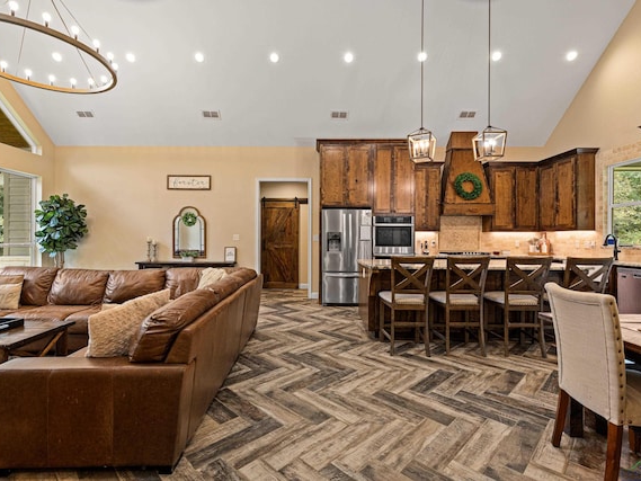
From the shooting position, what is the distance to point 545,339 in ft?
13.4

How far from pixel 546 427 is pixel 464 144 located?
525 cm

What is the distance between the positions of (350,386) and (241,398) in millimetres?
858

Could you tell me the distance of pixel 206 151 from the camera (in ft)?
22.2

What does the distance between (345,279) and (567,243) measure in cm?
392

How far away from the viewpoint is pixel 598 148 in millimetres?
5503

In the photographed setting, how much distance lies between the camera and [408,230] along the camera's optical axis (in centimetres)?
612

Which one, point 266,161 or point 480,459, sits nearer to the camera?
point 480,459

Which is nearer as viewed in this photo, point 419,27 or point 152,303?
point 152,303

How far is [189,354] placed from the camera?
1.75 m

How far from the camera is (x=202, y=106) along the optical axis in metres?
6.01

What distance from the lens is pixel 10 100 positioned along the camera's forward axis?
18.3 ft

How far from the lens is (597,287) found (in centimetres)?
343

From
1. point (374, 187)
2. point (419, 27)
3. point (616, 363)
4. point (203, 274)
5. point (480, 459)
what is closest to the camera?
point (616, 363)

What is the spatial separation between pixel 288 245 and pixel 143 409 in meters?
6.39

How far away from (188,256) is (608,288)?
6.63 metres

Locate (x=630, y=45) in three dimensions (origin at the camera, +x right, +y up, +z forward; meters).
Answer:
(4.34, 2.74, 4.94)

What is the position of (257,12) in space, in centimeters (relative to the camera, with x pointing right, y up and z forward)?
(-86, 309, 465)

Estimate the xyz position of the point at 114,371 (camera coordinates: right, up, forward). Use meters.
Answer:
(-1.01, -0.64, 1.66)

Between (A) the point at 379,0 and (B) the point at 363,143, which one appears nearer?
(A) the point at 379,0

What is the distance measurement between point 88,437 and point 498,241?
272 inches

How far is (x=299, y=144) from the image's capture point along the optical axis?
266 inches

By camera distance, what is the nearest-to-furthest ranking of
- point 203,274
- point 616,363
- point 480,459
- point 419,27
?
1. point 616,363
2. point 480,459
3. point 203,274
4. point 419,27
